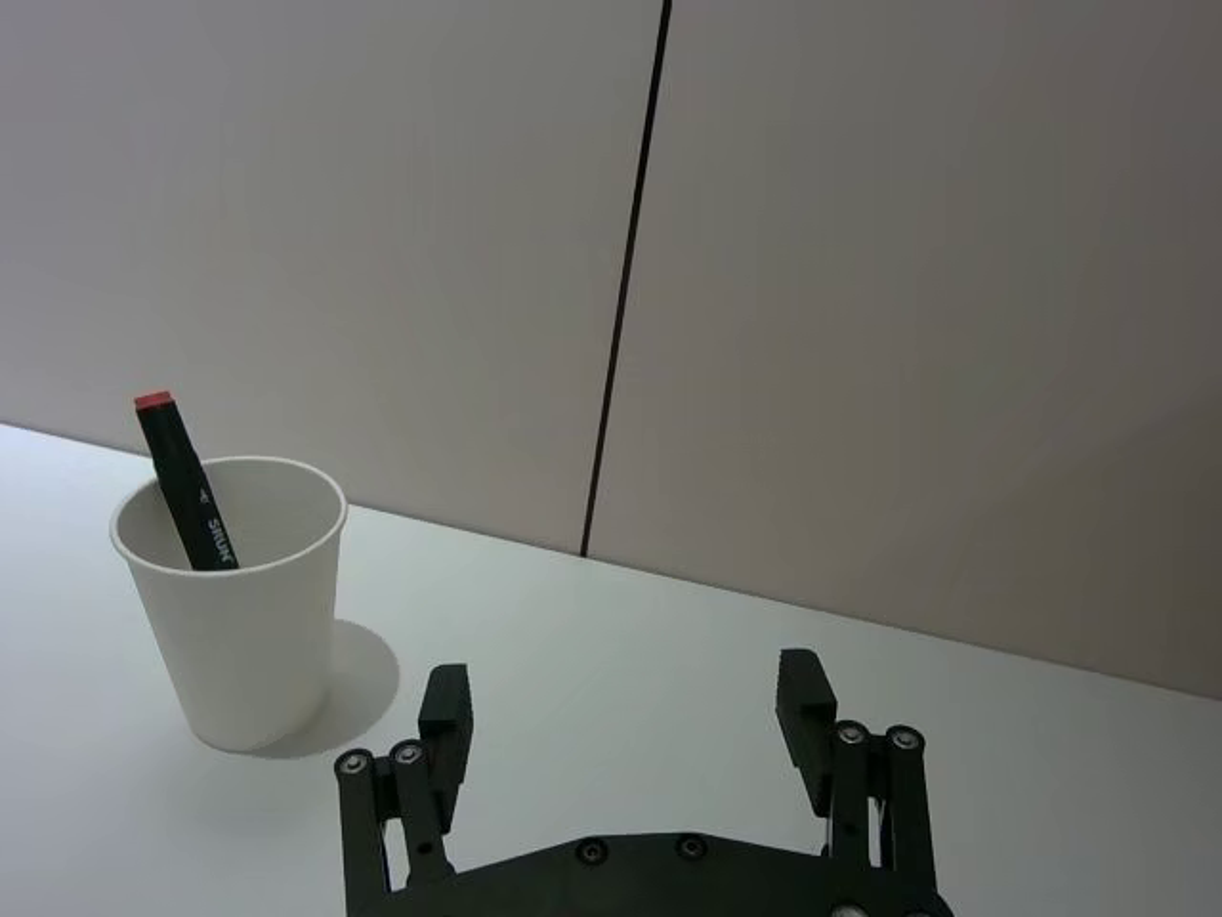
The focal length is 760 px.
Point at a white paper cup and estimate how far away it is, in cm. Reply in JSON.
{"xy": [239, 612], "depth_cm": 28.9}
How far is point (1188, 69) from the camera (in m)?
0.324
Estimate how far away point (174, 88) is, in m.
0.412
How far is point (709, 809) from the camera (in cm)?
36.5
